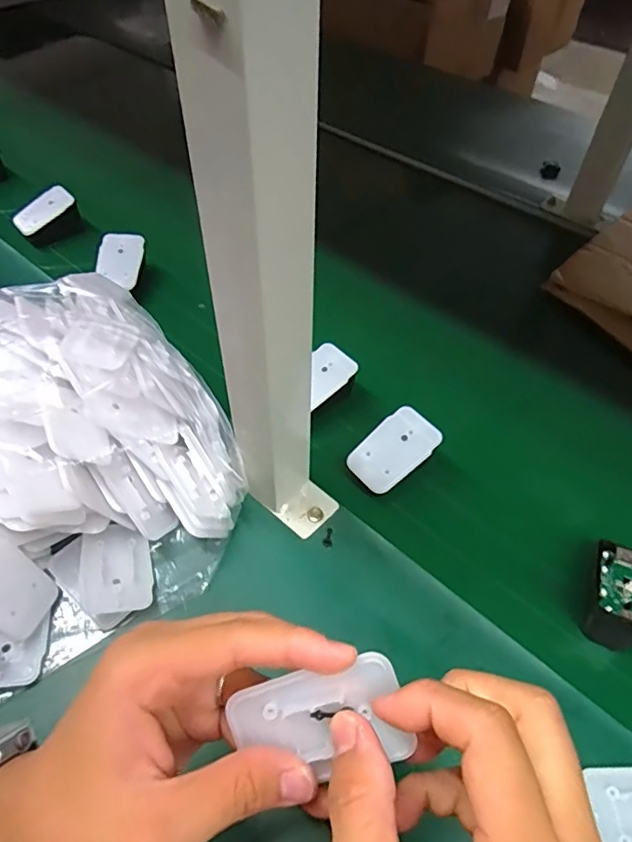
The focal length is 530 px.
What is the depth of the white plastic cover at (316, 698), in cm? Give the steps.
Opposite edges: (229, 732), (399, 687)
Actual span ≈ 6.9 cm
Span in pixels = √((399 − 229)² + (732 − 687)²) = 176 px
Distance from the camera = focal length × actual span ÷ span in pixels = 530 × 6.9 ÷ 176 = 20.8 cm
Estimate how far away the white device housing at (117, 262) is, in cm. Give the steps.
Opposite edges: (127, 233), (127, 290)
Actual span ≈ 5.8 cm
Span in pixels = 290 − 233 = 57 px
Distance from the camera = focal length × actual span ÷ span in pixels = 530 × 5.8 ÷ 57 = 53.9 cm
